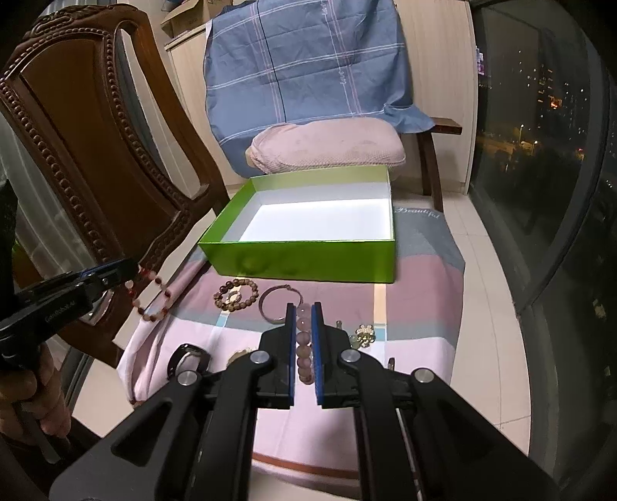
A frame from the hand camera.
Compute the norm of the vector from the spot at (366, 147) to the cloth-covered table at (417, 278). (Unit: cm) About 30.6 cm
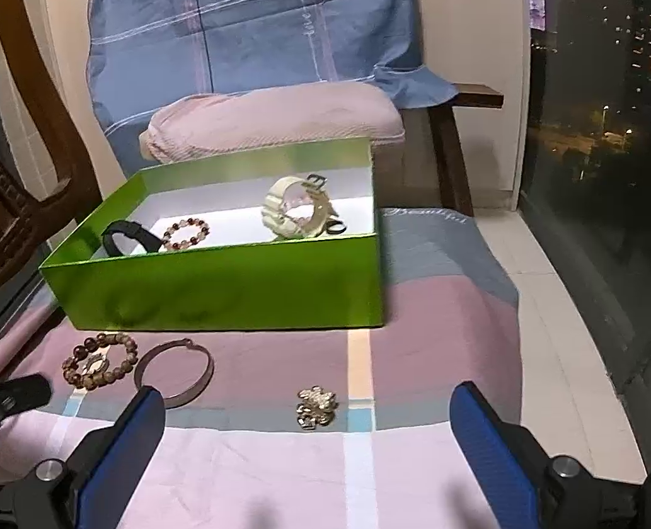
Compute the norm of the vector from the spot at (390, 405) to the spot at (123, 276). (Unit: cm) About 20.2 cm
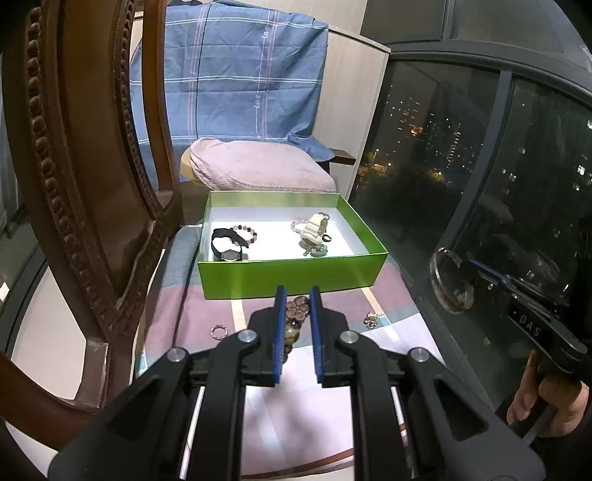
Compute the norm of the vector from the spot at (399, 286) to the black watch at (227, 247). (Unit: cm) About 31.6 cm
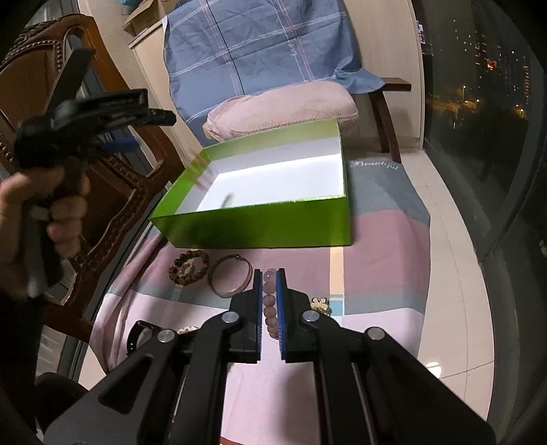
Compute the norm of the vector from the gold brooch at (320, 304) to the black wristband at (136, 337). (Unit: cm) About 24.0 cm
